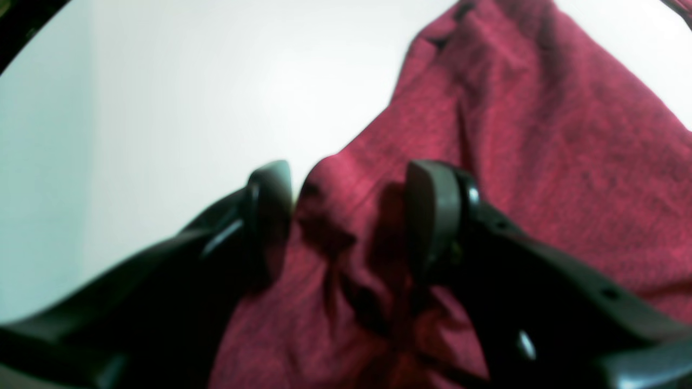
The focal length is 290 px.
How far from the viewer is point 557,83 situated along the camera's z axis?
154 millimetres

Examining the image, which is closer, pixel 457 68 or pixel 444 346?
pixel 444 346

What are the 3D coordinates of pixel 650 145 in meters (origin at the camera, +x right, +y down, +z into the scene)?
(0.150, -0.026, 0.145)

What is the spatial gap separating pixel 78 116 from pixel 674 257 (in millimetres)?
269

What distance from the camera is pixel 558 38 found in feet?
0.539

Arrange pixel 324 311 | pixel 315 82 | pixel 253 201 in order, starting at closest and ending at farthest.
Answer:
pixel 253 201 < pixel 324 311 < pixel 315 82

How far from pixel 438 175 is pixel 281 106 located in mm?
83

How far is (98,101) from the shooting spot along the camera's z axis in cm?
12.8

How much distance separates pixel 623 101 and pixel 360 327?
0.581ft

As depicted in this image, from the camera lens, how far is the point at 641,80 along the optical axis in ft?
0.520

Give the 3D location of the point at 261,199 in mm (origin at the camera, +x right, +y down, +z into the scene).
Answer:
(-27, 0, 88)

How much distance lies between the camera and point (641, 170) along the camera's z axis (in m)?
0.141

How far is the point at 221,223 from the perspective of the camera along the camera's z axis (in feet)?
0.254

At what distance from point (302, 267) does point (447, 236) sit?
0.190 ft

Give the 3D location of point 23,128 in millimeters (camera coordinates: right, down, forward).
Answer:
(-140, -29, 122)

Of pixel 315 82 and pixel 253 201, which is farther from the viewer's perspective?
pixel 315 82

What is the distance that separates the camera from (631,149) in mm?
145

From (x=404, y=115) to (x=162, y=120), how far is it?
10.9 centimetres

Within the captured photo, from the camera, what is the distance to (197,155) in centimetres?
12.5

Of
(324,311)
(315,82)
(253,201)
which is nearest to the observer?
(253,201)

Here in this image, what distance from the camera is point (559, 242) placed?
128 mm
